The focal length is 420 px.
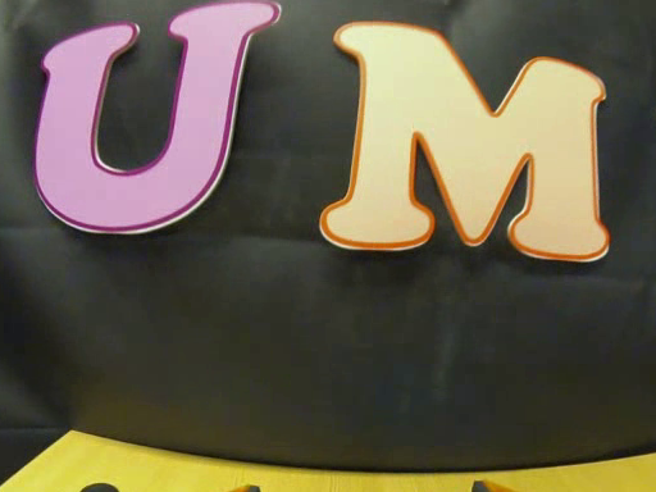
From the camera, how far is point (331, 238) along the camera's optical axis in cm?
40.0

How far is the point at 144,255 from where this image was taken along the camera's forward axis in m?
0.405

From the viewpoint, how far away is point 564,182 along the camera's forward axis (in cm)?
39.7

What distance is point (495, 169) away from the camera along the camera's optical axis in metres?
0.397

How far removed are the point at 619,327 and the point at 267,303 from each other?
1.383ft

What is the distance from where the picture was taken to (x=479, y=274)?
0.403m

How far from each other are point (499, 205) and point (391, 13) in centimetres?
29.1

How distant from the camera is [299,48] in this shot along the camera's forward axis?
40.1cm

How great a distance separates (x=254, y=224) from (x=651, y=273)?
476 mm

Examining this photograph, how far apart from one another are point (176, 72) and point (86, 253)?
9.57 inches

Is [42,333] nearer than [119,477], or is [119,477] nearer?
[119,477]

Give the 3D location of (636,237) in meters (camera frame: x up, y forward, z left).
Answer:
(0.031, 0.396, -0.368)

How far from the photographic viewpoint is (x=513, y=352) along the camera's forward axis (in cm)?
41.0

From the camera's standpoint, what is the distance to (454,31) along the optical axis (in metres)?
0.412

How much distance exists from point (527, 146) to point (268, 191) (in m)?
0.277

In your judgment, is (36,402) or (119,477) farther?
(36,402)

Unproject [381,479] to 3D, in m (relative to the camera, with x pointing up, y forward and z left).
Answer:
(-0.317, 0.414, -0.059)

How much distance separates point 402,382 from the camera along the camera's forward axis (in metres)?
0.417

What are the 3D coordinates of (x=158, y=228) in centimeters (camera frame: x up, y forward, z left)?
(2.6, 40.0, 17.5)

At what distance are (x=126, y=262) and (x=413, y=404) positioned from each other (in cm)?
36.6
